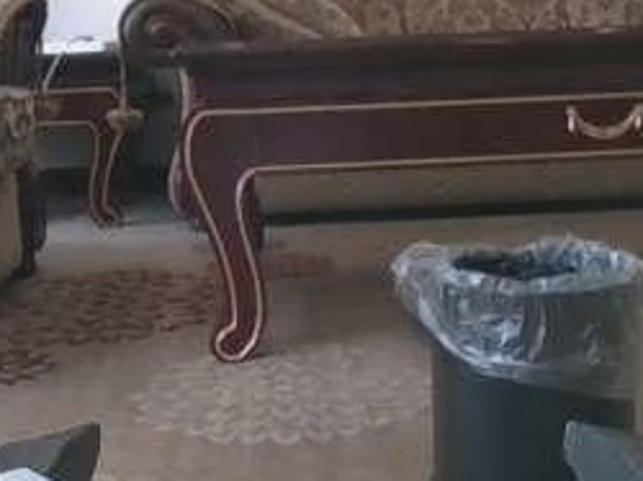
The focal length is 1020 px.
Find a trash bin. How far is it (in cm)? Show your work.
Pixel: (536, 325)
Endpoints: (432, 388), (637, 377)
Size in the image = sqrt((637 - 432)**2 + (388 - 377)**2) = 205 px
Real size ~ 20.7 cm
Distance = focal length * real size / size in the image = 1020 * 20.7 / 205 = 103.0 cm
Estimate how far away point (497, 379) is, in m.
0.99
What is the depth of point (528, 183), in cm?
268.6
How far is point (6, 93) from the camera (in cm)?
191.2
